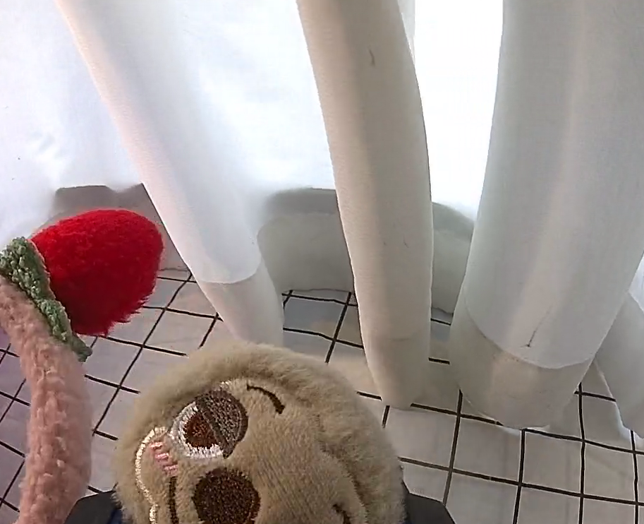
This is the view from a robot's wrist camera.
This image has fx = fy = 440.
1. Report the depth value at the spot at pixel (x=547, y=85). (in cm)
12cm
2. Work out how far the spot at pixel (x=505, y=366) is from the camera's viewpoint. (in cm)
21cm
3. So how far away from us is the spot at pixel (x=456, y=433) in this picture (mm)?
245mm
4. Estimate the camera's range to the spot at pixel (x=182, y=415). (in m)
0.08m
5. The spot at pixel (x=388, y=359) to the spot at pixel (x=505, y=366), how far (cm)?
7cm
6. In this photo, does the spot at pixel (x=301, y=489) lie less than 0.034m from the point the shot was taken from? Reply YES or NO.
NO
